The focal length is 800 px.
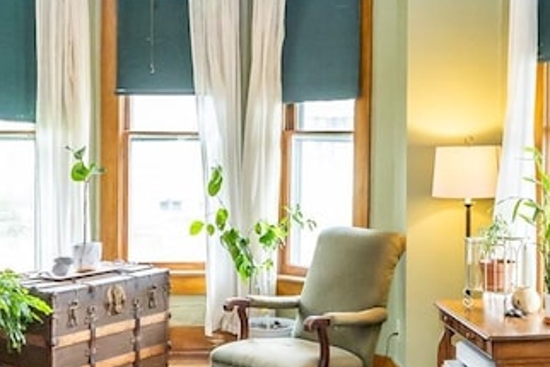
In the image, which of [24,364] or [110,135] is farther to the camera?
[110,135]

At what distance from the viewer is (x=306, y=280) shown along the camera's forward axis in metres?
4.75

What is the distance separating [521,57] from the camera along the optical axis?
402cm

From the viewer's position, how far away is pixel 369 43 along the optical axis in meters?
5.09

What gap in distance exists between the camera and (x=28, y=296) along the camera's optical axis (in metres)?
4.40

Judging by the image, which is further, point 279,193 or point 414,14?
point 279,193

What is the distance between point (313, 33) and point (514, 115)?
1.71 m

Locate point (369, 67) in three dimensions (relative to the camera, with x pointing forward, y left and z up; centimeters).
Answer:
(509, -60, 74)

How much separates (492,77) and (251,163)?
5.52 feet

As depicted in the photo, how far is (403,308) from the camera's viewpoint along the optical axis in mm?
4693

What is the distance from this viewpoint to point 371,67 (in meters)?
5.08

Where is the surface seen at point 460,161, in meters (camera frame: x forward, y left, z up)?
(4.16, -0.96, 0.11)

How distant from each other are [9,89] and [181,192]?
1.38m

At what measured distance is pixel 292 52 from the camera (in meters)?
5.37

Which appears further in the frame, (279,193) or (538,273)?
(279,193)

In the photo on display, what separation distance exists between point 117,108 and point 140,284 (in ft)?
4.28

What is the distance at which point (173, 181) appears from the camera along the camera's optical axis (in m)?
5.71

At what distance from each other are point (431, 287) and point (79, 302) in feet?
6.69

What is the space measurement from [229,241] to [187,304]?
74 cm

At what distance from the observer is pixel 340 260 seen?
183 inches

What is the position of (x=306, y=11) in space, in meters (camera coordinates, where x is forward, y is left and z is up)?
(5.32, -0.21, 1.14)
